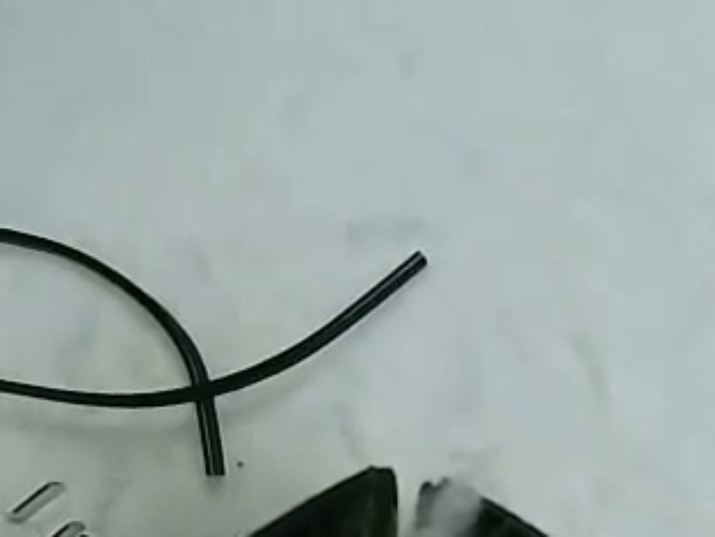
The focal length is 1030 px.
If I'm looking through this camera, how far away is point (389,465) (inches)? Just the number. 9.3
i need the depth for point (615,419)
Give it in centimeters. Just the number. 21.9
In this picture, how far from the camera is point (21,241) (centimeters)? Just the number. 29.9
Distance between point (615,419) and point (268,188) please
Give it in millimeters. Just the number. 111
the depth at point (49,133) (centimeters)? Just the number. 31.1
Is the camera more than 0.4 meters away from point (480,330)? no
